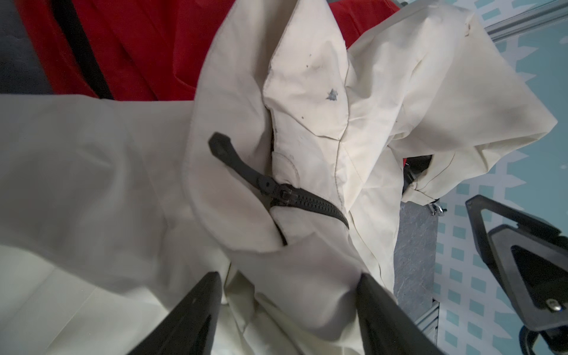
In the picture from the camera on the wrist, what's the up/down difference between the zipper and the gripper's direction line? Answer: Just 27 millimeters up.
Report the distance the zipper lies ahead of the fingertips along the gripper's heading. Answer: Estimated 33 millimeters.
